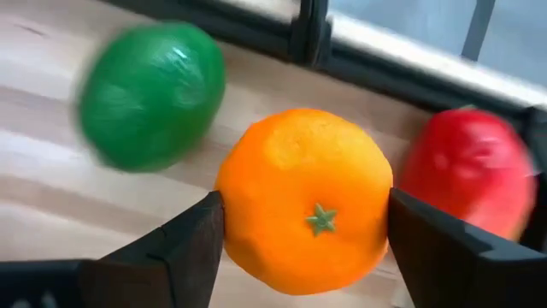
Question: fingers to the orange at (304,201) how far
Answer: 1.5 cm

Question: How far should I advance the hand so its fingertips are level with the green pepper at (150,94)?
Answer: 3.7 cm

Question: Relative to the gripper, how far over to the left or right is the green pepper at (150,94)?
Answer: left 7.2 cm

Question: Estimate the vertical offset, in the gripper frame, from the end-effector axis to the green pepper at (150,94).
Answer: up 3.6 cm

